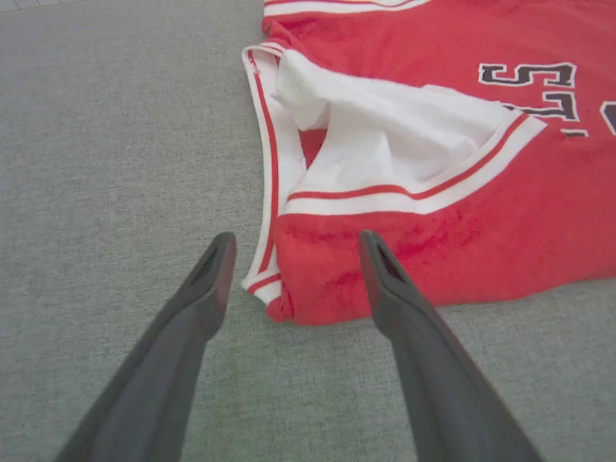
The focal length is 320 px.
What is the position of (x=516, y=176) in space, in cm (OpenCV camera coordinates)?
(10.6, -2.8, 16.2)

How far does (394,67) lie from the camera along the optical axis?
0.662 feet

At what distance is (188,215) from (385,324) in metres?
0.112

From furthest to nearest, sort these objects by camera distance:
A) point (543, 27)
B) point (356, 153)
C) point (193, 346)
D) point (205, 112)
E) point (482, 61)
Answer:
point (543, 27), point (482, 61), point (205, 112), point (356, 153), point (193, 346)

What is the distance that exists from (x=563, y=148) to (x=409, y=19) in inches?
5.44

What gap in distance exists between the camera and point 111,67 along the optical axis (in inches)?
7.97

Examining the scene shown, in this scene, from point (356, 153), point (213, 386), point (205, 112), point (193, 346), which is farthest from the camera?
point (205, 112)

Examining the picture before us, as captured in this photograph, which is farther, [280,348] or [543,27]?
[543,27]

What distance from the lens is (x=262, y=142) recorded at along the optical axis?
17.2 cm

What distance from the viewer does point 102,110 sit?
18.3cm

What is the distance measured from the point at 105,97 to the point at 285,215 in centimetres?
15.5

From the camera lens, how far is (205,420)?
0.123 m

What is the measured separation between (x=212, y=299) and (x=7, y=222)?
0.154 metres

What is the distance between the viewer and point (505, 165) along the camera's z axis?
0.515ft

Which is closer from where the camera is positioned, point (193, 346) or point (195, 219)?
point (193, 346)

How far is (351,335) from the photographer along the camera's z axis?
137 mm

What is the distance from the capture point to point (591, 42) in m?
0.233

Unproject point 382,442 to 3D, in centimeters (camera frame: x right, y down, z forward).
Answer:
(2.9, 8.3, 12.5)

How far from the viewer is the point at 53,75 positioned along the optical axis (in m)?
0.199

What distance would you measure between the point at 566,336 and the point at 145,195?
21.2 cm

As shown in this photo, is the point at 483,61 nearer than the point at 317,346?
No

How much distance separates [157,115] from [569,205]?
233mm

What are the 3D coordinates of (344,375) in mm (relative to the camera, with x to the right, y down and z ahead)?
(15, 60, 132)
